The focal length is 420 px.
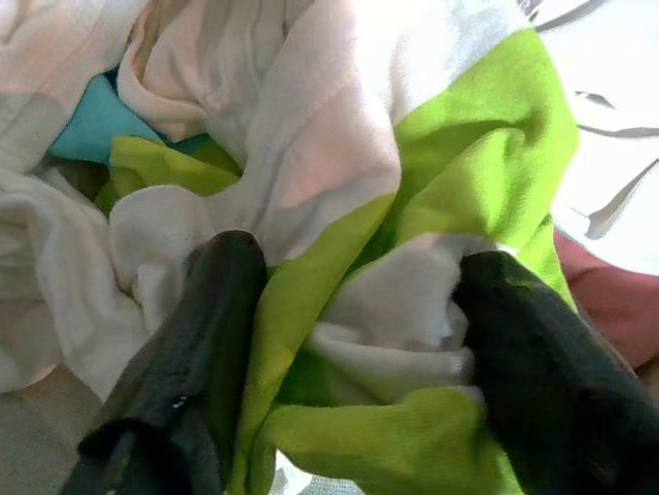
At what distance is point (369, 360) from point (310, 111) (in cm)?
5.3

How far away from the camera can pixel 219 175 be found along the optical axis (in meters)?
0.113

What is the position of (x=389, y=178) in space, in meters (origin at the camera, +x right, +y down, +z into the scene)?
(0.013, -0.013, 0.087)

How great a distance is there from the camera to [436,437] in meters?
0.064

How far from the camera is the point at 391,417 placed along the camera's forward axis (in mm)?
65

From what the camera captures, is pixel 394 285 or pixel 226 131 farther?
pixel 226 131

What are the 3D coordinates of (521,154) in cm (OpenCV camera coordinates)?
(4.2, -1.9, 9.0)

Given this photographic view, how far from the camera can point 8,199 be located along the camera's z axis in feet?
0.363

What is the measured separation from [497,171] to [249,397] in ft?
0.215

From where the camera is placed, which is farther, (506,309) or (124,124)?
(124,124)

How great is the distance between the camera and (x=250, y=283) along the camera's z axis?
0.081 m

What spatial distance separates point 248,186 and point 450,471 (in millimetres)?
73

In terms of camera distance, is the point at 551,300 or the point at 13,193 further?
the point at 13,193

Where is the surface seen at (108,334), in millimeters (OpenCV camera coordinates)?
(-53, 22, 100)

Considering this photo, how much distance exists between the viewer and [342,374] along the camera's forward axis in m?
0.079

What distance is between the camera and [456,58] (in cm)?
9.2

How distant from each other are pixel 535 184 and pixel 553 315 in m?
0.034

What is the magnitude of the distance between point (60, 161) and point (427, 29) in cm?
11.0

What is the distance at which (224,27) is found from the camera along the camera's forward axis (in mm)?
111

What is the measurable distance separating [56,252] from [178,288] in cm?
3.9

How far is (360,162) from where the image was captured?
87mm
